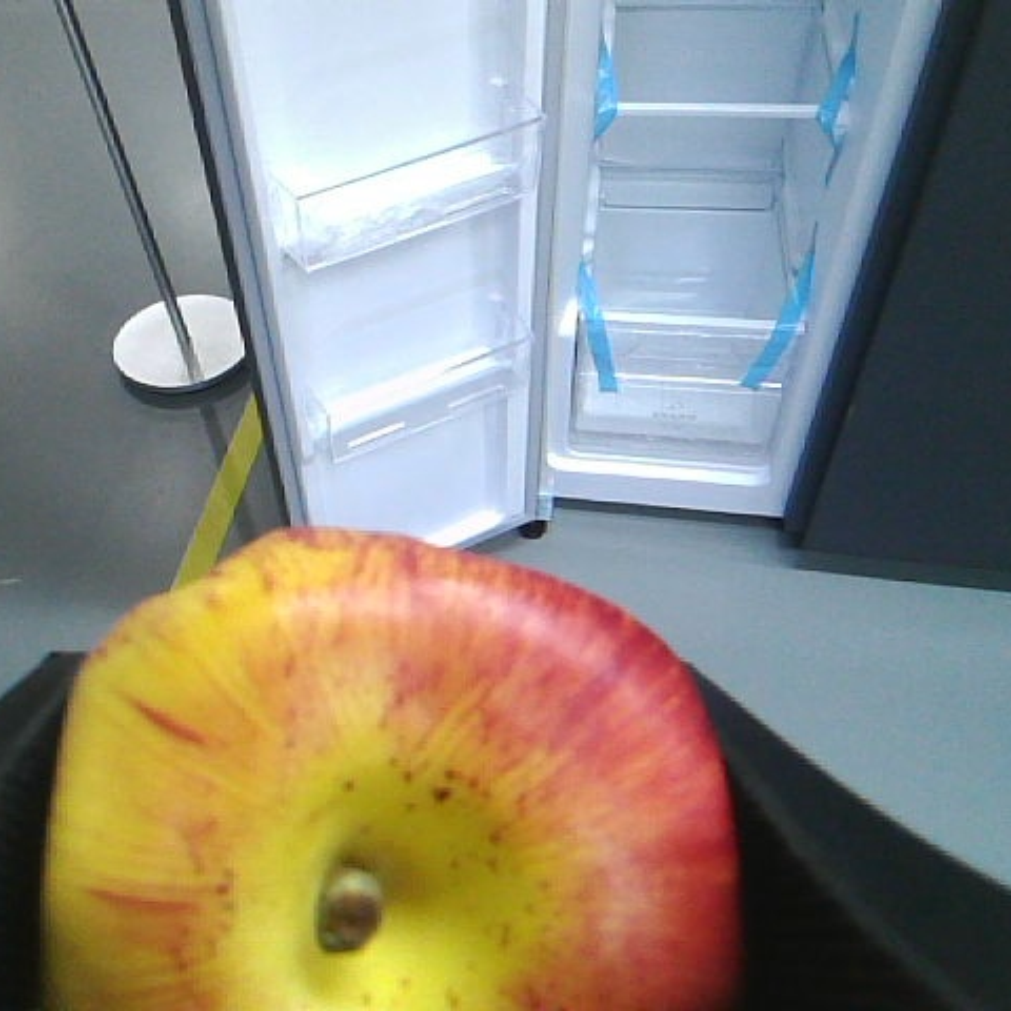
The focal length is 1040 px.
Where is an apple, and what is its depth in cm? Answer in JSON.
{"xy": [390, 757], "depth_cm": 8.9}
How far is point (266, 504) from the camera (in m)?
1.718
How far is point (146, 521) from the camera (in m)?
1.722
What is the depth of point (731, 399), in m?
1.484
